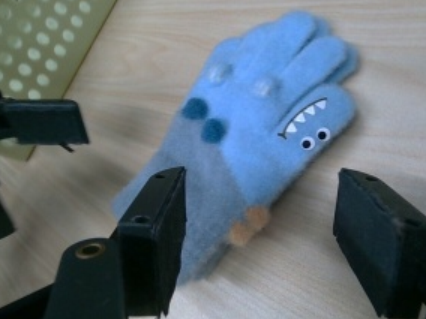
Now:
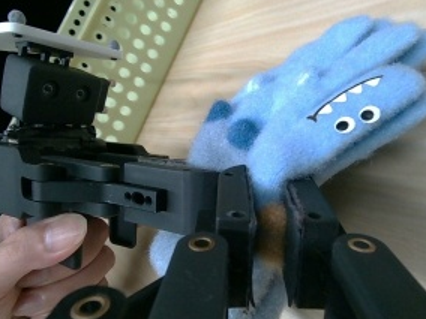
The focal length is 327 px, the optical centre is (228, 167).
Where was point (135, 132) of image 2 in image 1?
[61, 90]
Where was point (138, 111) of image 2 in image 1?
[66, 68]
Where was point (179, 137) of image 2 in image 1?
[110, 101]
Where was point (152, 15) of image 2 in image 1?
out of view
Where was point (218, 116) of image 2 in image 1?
moved
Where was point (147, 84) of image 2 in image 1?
[77, 40]
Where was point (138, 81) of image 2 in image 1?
[67, 35]
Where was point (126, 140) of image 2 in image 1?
[51, 97]
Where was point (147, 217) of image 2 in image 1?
moved
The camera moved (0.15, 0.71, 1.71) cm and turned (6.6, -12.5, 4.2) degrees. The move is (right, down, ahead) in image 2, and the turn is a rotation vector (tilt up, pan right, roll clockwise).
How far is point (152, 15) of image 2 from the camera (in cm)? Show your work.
Same point in image 1: out of view, so can't triangulate
Estimated depth: about 30.0 cm
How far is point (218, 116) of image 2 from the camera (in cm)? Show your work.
Same point in image 1: it moved, so can't triangulate
Estimated depth: about 11.1 cm
